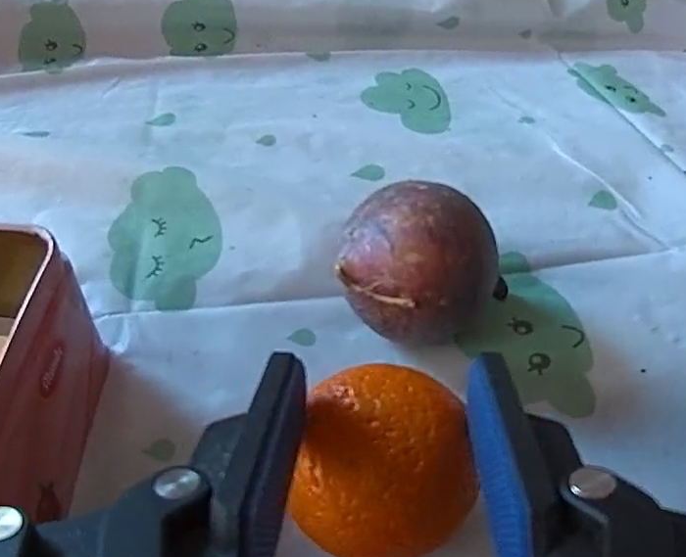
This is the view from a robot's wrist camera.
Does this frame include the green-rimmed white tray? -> No.
Looking at this photo, what's the depth of the tablecloth at pixel (x=303, y=78), in inches? Roughly is fine. Write 'N/A' for anything that's not in the picture. -> 12 in.
